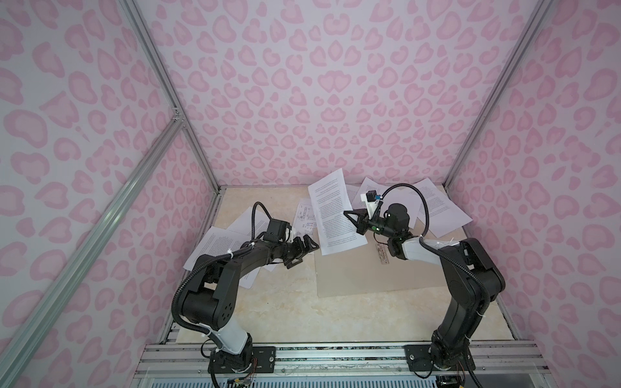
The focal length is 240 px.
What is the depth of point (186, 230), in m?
1.030
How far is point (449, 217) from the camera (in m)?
1.106
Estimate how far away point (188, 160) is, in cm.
103.9
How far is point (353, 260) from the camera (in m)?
0.961
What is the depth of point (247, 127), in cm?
101.8
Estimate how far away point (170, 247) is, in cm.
91.6
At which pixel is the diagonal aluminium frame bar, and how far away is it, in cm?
(166, 134), 86.0 cm
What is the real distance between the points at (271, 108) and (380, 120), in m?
0.444
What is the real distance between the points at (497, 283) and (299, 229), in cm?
72.9
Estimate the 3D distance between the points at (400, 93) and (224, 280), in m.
0.882
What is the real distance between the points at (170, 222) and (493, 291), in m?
1.028
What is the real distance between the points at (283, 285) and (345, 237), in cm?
29.5
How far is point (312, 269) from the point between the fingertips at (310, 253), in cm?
6.9
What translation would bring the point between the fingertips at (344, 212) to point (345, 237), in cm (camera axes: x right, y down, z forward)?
0.5, 9.3, 1.6
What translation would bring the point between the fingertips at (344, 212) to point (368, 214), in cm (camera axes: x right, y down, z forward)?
7.4, 0.6, -7.8
